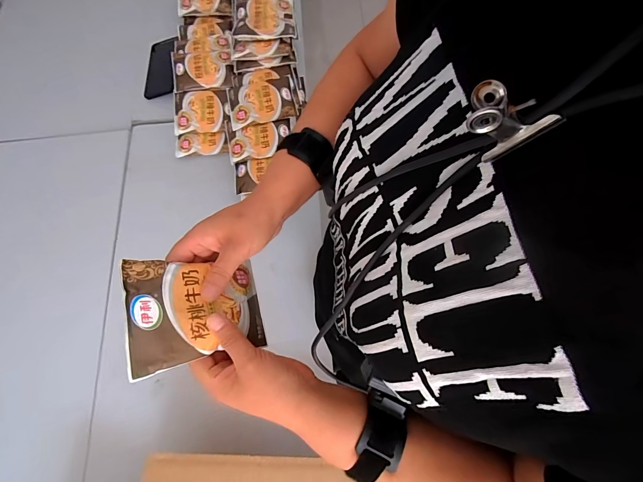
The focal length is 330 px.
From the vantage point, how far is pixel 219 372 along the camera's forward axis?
0.30 metres

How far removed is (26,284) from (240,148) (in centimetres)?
79.3

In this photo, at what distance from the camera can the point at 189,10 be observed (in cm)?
79.0

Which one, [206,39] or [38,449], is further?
[38,449]

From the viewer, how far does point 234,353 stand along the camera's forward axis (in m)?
0.28

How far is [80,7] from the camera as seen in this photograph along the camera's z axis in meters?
1.10

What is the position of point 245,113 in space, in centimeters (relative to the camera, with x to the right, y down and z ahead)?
(-15.0, -25.1, 64.4)

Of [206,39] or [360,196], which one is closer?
[360,196]

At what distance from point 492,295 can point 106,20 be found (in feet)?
5.10

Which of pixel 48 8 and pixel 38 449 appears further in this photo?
pixel 48 8

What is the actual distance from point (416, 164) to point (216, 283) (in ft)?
0.69

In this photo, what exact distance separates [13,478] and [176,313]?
93.1 centimetres

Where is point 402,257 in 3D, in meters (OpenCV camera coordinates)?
(0.057, 0.012, 0.229)

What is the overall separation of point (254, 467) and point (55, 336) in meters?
0.89

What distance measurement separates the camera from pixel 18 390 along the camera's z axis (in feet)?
2.89

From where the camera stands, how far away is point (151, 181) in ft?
2.22

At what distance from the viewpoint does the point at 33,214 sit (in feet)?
2.97

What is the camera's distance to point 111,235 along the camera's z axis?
1.04 m

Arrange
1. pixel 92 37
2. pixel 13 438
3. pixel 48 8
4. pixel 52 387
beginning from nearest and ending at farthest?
pixel 13 438
pixel 52 387
pixel 48 8
pixel 92 37

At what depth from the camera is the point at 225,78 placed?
0.70m

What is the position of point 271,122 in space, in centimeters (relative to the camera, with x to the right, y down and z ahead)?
(-9.8, -23.3, 64.5)

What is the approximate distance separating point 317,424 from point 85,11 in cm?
150.1

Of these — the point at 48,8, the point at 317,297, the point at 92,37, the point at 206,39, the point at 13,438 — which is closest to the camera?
the point at 317,297
